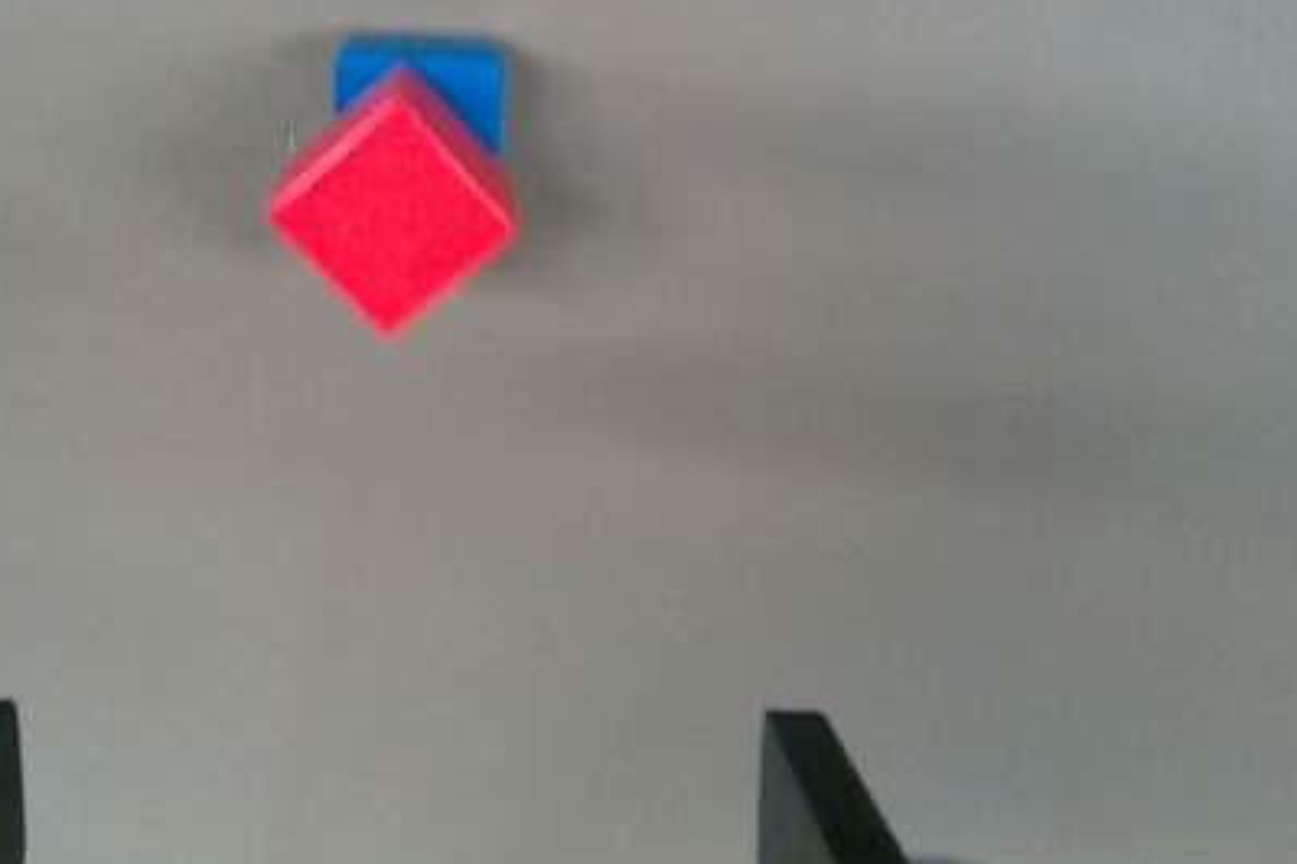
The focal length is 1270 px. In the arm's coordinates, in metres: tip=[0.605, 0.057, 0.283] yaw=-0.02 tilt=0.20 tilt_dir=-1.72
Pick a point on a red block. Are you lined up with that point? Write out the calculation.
Red block: pixel (395, 197)
Where the gripper would land: (458, 282)
Offset right in the picture ≈ -0.016 m
Offset up in the picture ≈ 0.025 m
Picture right, in the arm's axes = (cos(yaw), sin(yaw)) = (cos(-0.02), sin(-0.02)) = (1.000, -0.020)
Picture up, in the arm's axes = (-sin(yaw), cos(yaw)) = (0.020, 1.000)
Move = offset right · picture right + offset up · picture up = -0.016 · (1.000, -0.020) + 0.025 · (0.020, 1.000) = (-0.015, 0.025) m
New position = tip + move = (0.605, 0.057) + (-0.015, 0.025) = (0.590, 0.082) m
Distance to move = √((-0.015)² + 0.025²) = 0.029 m
Lined up (within 0.02 m)? 0.029 ≥ 0.02, so no
